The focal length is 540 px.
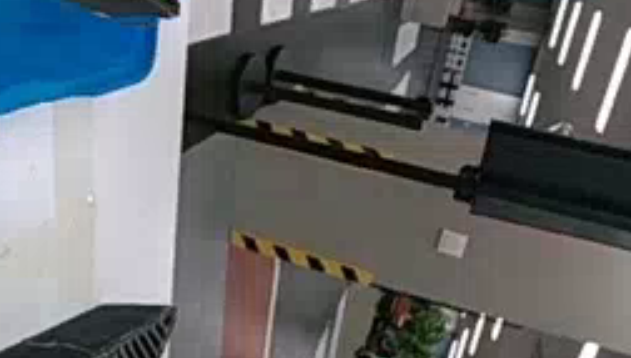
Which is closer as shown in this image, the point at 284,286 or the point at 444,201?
the point at 444,201

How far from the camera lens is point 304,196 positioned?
2.79 m

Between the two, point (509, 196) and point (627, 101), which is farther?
point (627, 101)

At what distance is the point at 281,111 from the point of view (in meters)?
2.94

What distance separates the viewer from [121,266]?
639 millimetres

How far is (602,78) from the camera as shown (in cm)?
655.5

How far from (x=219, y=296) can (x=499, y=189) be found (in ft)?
6.38

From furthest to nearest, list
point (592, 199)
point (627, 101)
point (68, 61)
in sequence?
point (627, 101) → point (592, 199) → point (68, 61)

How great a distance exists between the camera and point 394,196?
262.6 cm

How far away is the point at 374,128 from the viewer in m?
2.90

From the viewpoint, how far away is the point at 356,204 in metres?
2.71

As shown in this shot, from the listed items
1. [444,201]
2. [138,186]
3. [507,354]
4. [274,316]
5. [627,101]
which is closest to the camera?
[138,186]

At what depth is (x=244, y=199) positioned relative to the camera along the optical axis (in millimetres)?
2916

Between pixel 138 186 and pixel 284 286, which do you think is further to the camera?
pixel 284 286

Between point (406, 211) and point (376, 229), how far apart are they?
7.43 inches

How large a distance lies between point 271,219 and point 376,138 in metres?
0.70

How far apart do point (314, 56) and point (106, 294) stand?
3.21m

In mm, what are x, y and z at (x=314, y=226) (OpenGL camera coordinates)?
(1, -245, -2837)

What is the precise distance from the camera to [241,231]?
117.89 inches

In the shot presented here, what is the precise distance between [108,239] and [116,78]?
0.774ft

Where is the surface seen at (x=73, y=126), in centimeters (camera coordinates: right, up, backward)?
(-21.3, 4.7, -50.4)

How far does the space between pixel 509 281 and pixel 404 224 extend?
0.59 metres

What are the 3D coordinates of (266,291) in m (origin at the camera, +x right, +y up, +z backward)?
(-0.339, -0.810, -3.987)
